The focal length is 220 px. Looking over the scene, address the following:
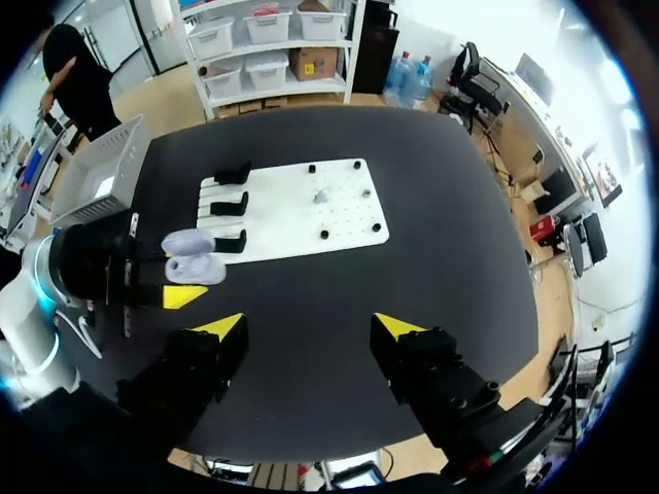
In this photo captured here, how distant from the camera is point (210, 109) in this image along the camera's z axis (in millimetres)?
1366

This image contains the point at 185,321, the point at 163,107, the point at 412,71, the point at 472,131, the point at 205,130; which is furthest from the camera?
the point at 163,107

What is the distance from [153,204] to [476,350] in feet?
2.12

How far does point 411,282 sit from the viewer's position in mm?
301

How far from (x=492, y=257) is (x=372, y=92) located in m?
1.87

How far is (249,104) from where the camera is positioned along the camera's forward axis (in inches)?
56.71

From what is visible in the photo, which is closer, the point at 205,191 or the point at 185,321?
the point at 185,321

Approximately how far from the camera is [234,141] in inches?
15.20

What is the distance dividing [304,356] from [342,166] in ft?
1.01

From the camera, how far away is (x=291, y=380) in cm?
24.8

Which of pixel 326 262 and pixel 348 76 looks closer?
pixel 326 262

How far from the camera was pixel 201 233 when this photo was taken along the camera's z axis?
15.4cm

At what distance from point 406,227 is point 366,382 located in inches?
9.59

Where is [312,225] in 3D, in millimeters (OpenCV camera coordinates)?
(-6, -21, 321)

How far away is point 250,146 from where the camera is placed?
0.38 metres

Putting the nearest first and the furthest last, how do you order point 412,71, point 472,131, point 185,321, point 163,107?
1. point 185,321
2. point 412,71
3. point 472,131
4. point 163,107

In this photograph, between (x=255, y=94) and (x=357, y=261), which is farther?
(x=255, y=94)

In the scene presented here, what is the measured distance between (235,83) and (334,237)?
5.263ft

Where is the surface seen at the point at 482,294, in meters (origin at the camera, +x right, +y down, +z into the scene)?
(0.294, 0.097, 0.295)

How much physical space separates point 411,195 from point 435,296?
17.9cm

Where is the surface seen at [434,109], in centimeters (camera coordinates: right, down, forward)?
(109.9, -122.5, 155.2)

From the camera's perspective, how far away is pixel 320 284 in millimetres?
296

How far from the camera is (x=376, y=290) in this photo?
0.970ft
